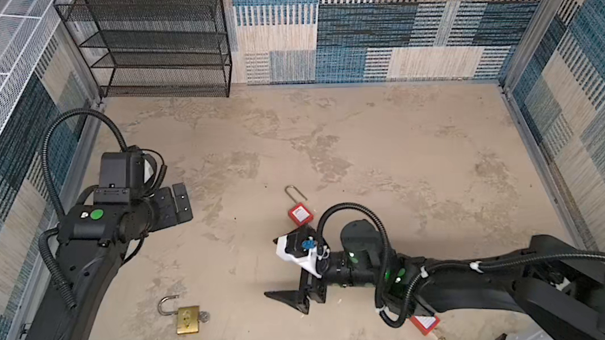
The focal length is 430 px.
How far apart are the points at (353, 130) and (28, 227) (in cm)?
79.2
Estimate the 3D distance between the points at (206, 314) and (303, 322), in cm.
18.7
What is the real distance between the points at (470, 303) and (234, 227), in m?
0.531
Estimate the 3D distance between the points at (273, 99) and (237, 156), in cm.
21.7
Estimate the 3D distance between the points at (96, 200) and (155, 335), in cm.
36.7
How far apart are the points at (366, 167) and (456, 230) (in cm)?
24.4
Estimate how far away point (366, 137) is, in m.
1.125
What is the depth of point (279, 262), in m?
0.682
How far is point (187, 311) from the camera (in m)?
0.828
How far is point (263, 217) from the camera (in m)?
0.957
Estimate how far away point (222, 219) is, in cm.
97.3
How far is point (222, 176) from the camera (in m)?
1.047
